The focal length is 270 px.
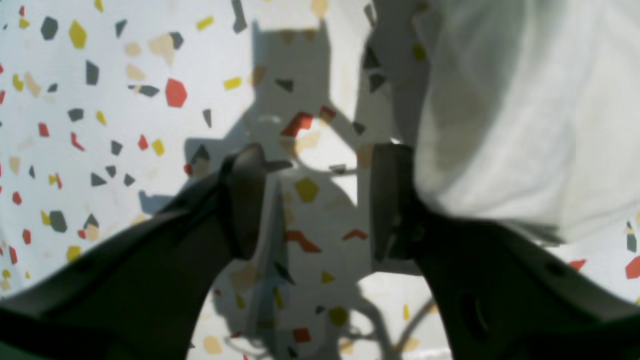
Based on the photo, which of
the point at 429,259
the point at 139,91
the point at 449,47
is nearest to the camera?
the point at 429,259

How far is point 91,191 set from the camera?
0.154 meters

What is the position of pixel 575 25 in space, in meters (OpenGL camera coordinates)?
(0.096, 0.060, -0.102)

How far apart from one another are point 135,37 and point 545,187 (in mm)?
202

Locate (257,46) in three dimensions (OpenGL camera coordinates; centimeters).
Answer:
(-3.1, 6.2, -12.3)

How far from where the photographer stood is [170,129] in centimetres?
13.9

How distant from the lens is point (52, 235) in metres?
0.166

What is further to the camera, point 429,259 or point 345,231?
point 345,231

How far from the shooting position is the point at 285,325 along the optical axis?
0.148 m

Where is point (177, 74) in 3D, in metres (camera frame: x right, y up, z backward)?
(-0.073, 0.053, -0.133)

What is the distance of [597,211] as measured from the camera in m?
0.113

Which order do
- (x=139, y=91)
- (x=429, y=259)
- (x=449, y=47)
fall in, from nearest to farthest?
(x=429, y=259) < (x=449, y=47) < (x=139, y=91)

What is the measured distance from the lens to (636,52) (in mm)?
101

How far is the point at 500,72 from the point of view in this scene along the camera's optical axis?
0.109 m

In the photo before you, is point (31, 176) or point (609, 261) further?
point (31, 176)

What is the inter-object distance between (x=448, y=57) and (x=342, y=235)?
0.091 meters

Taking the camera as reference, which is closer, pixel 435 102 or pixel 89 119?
pixel 435 102

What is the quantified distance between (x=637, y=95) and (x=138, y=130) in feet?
0.735

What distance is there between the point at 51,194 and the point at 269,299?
0.479 feet

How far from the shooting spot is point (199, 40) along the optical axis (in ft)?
0.418

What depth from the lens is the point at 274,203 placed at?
136 mm

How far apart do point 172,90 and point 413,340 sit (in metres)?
0.175

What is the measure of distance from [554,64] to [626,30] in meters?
0.028
